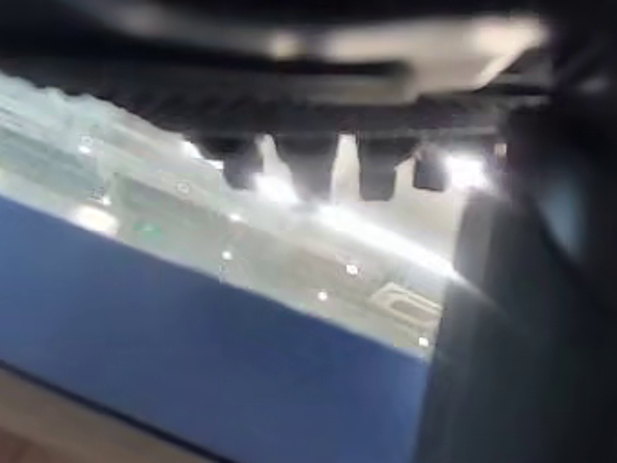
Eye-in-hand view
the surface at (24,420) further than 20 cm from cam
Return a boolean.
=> False
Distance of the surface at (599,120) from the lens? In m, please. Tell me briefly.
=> The surface at (599,120) is at a depth of 0.053 m.
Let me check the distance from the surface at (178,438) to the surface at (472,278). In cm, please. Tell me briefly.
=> Going straight from the surface at (178,438) to the surface at (472,278) covers 8.4 cm.
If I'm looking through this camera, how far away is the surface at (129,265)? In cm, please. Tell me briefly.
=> From where the picture was taken, the surface at (129,265) is about 14.3 cm away.
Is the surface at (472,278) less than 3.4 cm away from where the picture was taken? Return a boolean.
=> False
